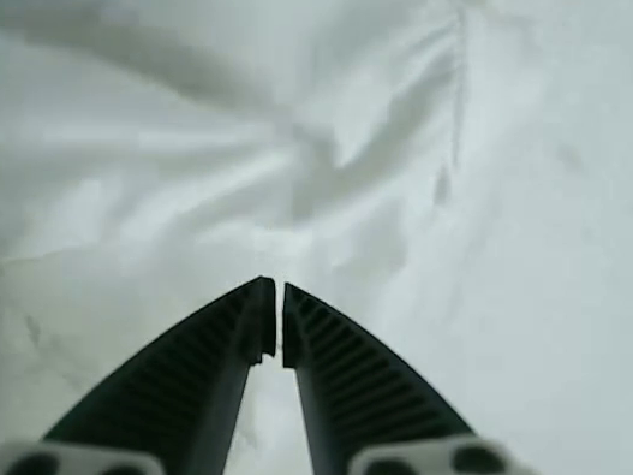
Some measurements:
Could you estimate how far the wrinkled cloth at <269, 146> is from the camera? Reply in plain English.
The wrinkled cloth at <269, 146> is at a depth of 0.183 metres.
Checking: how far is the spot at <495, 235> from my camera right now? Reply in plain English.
Looking through the camera, the spot at <495, 235> is about 0.197 metres away.
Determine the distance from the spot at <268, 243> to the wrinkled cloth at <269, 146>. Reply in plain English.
The real-world distance between the spot at <268, 243> and the wrinkled cloth at <269, 146> is approximately 0.036 metres.
